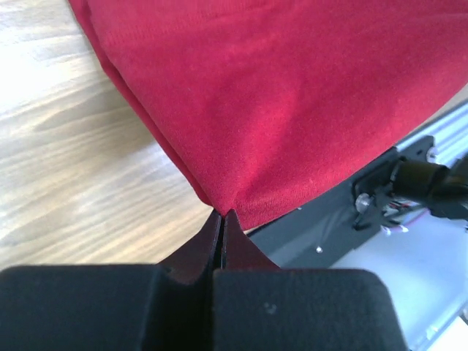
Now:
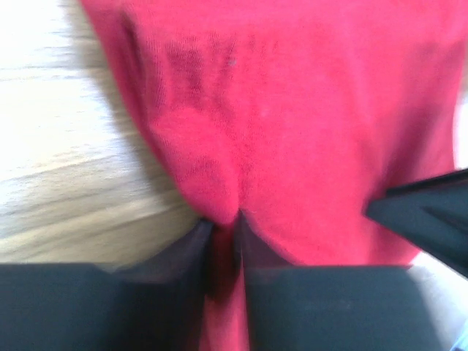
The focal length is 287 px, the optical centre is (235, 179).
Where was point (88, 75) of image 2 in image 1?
out of view
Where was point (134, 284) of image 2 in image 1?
on the gripper
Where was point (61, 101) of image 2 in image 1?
out of view
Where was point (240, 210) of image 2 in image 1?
moved
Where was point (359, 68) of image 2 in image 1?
out of view
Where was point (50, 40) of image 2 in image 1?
out of view
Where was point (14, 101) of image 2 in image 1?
out of view
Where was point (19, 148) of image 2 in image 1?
out of view
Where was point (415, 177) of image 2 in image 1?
out of view
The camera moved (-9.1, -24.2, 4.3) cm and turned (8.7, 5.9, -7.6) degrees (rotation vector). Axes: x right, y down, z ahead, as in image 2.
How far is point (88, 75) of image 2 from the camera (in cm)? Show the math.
Match in image 1: out of view, so can't triangulate
Depth: about 10.9 cm
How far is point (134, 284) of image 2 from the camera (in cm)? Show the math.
Match in image 1: it moves with the camera, so can't triangulate
Depth: about 3.9 cm
